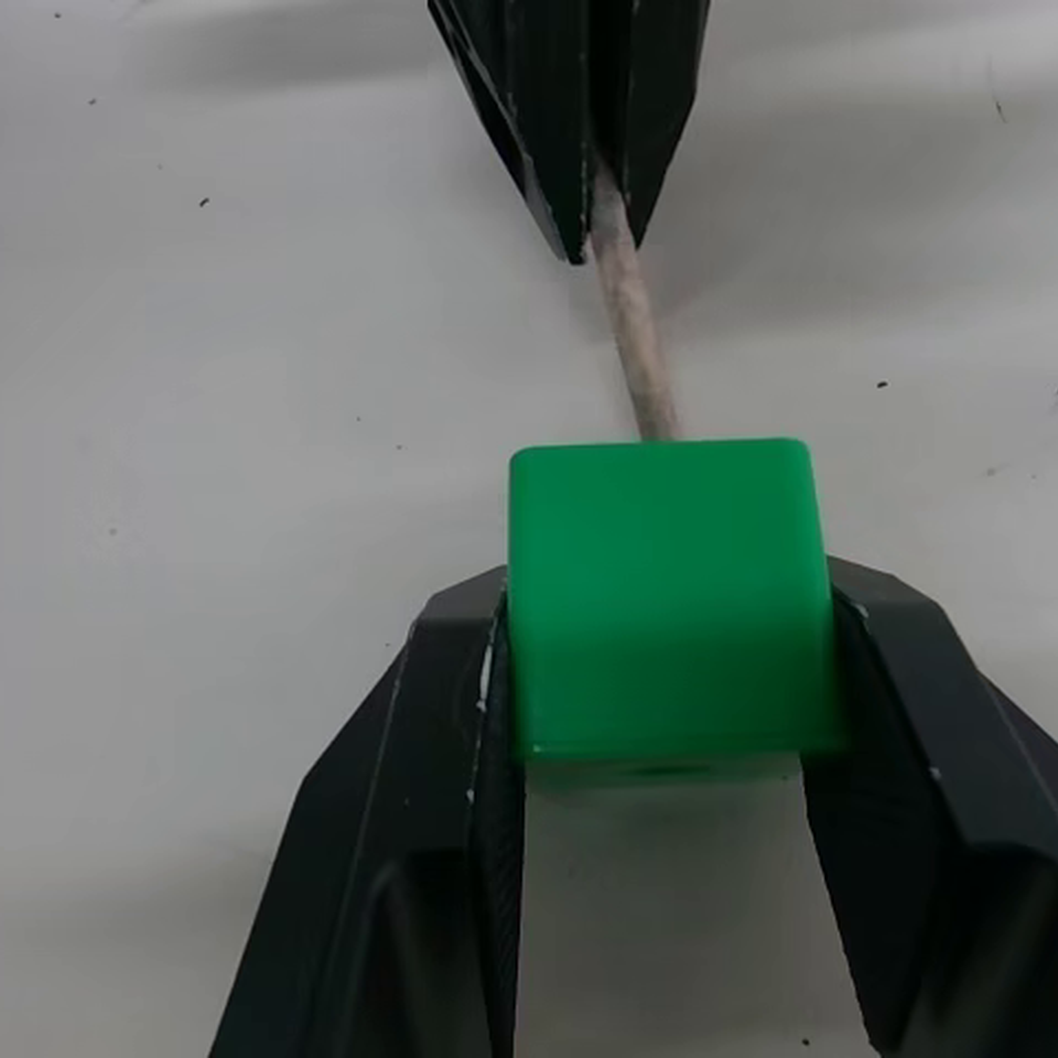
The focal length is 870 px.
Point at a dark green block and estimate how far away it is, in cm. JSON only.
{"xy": [668, 596], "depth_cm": 7.4}
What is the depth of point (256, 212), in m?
0.125
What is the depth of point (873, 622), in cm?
7.1
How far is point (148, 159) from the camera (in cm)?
13.0
